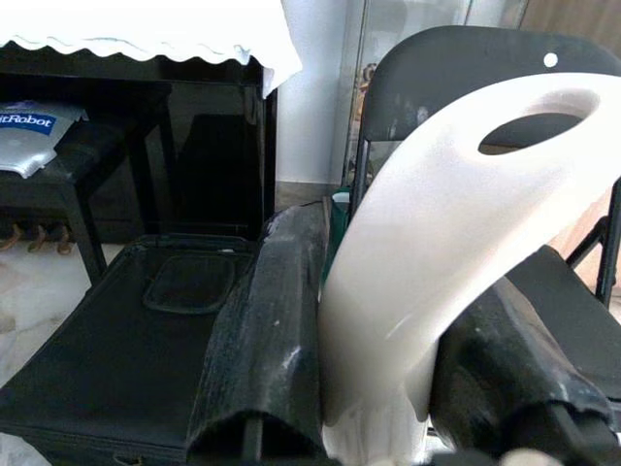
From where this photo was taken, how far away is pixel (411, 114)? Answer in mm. 590 millimeters
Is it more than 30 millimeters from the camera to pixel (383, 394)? yes
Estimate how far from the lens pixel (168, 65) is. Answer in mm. 634 millimeters
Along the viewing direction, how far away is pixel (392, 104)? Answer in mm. 587 millimeters
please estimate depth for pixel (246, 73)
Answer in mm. 648 millimeters
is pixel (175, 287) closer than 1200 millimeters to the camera yes
